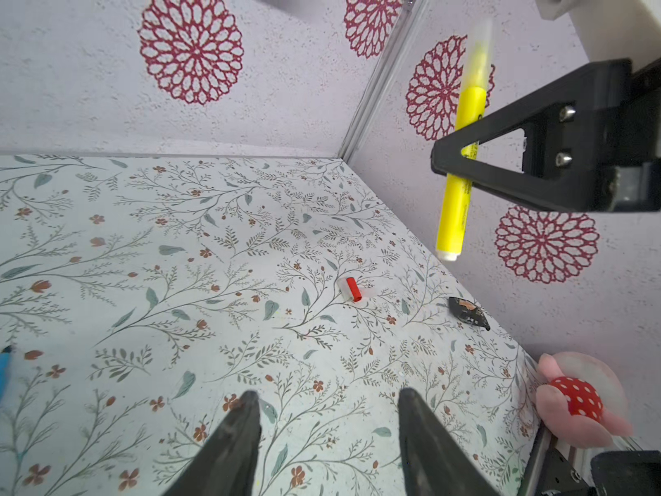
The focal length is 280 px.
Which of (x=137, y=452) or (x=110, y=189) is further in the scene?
(x=110, y=189)

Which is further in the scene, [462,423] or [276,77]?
[276,77]

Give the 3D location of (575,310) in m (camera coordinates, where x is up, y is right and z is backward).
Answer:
(-0.115, 0.482, -0.543)

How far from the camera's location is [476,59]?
168 mm

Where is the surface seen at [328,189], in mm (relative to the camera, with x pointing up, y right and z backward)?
(133, -6, -679)

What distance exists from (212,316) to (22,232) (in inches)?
9.25

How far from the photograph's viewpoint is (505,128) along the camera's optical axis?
151mm

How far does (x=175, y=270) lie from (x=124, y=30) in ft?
1.127

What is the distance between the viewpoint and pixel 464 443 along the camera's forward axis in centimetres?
37.8

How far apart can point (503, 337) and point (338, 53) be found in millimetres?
686

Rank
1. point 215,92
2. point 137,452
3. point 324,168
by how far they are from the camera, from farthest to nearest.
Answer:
point 324,168 > point 215,92 > point 137,452

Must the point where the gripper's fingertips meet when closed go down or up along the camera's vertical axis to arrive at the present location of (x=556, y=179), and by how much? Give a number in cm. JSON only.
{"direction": "up", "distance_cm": 8.4}

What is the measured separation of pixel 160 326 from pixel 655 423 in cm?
81.5

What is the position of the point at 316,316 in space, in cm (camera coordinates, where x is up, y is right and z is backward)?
(-9.6, -2.2, -41.7)

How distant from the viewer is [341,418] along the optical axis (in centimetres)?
33.4

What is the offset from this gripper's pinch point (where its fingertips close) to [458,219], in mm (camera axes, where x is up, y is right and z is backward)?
(67, 79, -77)

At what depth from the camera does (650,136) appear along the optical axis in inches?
4.76

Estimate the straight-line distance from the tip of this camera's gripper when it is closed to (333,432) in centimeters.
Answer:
27.1

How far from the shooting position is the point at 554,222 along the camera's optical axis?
0.544 meters

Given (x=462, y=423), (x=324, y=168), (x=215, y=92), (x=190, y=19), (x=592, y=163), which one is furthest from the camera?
(x=324, y=168)

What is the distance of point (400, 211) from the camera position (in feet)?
2.576

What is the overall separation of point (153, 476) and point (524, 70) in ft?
2.590

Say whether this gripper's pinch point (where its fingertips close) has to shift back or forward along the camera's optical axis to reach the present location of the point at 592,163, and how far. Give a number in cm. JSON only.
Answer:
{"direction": "forward", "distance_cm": 3.8}

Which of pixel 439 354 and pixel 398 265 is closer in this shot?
pixel 439 354

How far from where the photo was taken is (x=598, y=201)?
0.433 feet

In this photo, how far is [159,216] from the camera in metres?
0.422

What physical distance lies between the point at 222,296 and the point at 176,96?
37.2 centimetres
